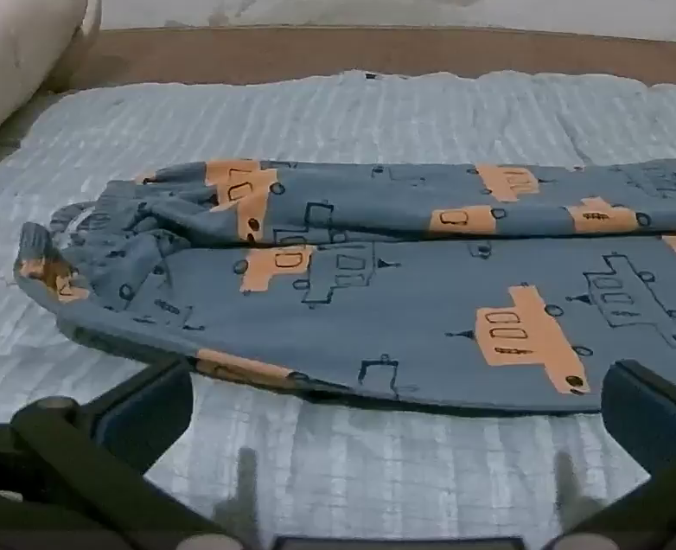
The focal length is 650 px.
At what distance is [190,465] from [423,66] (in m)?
0.973

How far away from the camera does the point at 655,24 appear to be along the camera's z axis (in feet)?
4.560

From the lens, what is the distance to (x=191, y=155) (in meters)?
0.556

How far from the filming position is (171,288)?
34.3cm

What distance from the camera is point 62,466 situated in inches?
3.04

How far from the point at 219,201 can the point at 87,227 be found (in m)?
0.086

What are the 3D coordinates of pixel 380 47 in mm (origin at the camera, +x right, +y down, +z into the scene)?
(81, -453, 1226)

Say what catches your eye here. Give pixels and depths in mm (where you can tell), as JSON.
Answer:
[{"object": "pale quilted bedspread", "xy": [350, 122], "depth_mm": 616}, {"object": "gathered waistband", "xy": [65, 256]}]

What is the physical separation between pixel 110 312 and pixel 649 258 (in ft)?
0.971

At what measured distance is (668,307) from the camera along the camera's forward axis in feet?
0.992

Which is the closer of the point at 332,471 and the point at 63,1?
the point at 332,471

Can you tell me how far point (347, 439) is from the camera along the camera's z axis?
22.7cm

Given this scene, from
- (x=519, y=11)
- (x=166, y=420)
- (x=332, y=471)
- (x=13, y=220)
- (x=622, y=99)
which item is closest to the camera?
(x=166, y=420)

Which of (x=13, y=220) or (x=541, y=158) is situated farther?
(x=541, y=158)

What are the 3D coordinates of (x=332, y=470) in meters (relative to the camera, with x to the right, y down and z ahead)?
(-0.003, 0.068, 0.218)

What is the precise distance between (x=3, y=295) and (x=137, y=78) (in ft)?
2.611

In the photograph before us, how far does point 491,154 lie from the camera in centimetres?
53.9

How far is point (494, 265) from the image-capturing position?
349 millimetres
